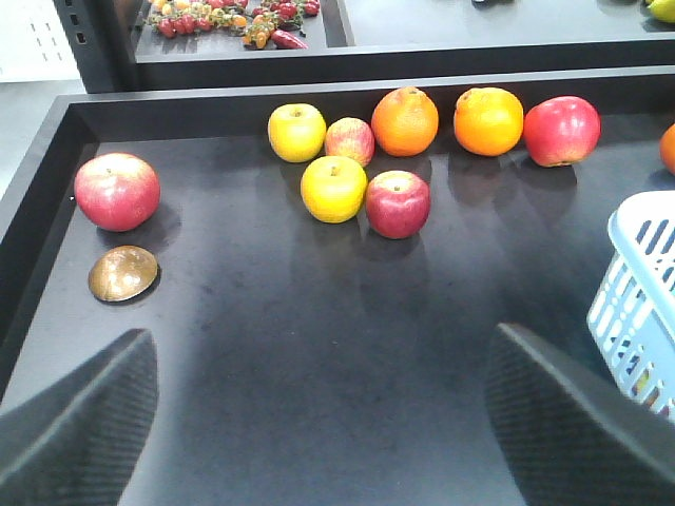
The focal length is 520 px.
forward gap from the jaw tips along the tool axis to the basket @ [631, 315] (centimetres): 27.5
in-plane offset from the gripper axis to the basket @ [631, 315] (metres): right by 0.258 and down by 0.156
